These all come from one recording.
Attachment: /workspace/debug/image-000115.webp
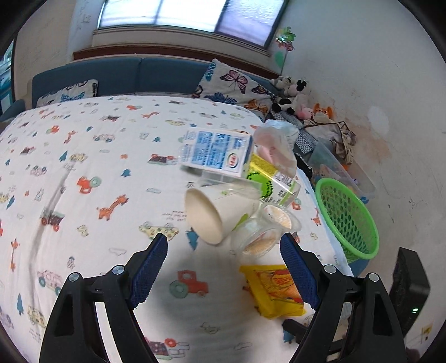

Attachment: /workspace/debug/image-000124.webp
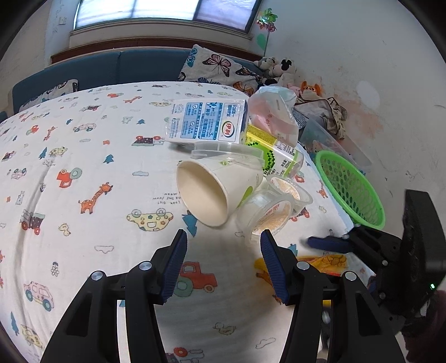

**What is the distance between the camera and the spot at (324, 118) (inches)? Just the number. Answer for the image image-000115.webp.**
38.7

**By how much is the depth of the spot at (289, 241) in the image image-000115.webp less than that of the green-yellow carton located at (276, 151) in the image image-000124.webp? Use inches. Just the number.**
5.0

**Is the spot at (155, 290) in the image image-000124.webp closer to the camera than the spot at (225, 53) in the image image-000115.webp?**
Yes.

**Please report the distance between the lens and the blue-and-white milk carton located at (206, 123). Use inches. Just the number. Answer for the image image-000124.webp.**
8.2

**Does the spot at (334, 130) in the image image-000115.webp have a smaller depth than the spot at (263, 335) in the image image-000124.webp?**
No.

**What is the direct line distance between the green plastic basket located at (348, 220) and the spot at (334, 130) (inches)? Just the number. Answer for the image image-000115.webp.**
29.3

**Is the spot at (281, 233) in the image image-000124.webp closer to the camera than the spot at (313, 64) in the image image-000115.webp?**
Yes.

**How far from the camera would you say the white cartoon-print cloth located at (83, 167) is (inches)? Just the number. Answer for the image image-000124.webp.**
7.2

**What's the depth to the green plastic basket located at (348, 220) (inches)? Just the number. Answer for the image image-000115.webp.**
18.3

